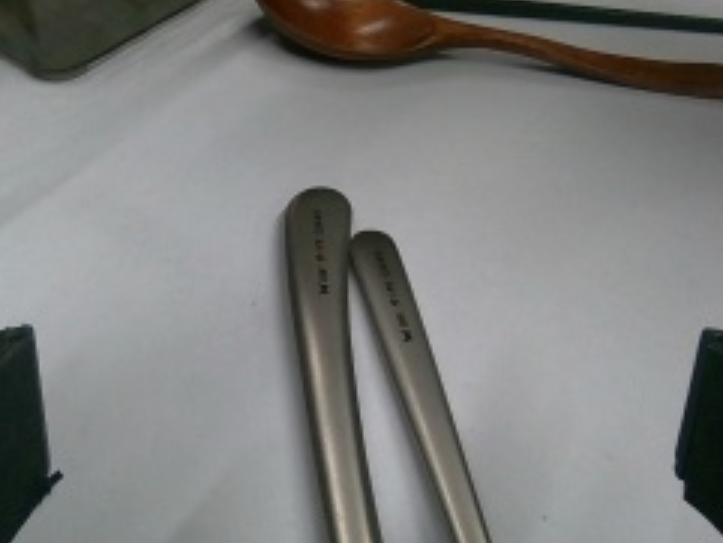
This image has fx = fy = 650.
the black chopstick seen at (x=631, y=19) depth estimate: 29.3 centimeters
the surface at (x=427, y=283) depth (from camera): 17.4 centimeters
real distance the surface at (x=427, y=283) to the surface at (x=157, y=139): 9.1 centimeters
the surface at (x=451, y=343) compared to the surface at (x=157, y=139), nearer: the surface at (x=451, y=343)
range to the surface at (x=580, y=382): 16.1 centimeters
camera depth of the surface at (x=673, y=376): 16.8 centimeters
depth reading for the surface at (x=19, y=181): 17.2 centimeters
